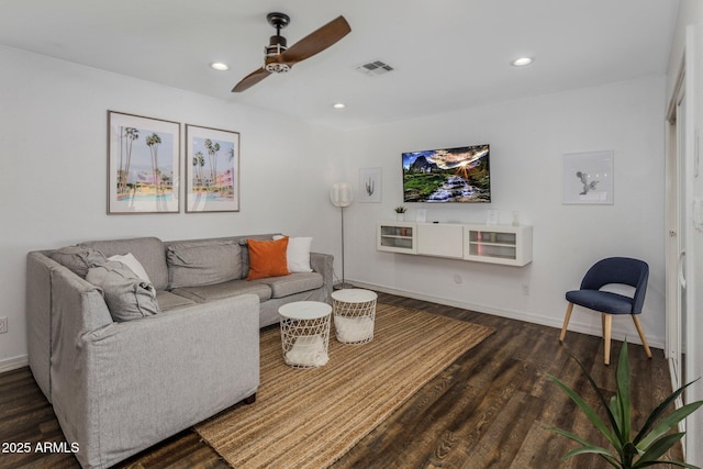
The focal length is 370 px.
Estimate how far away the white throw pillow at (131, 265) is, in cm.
297.2
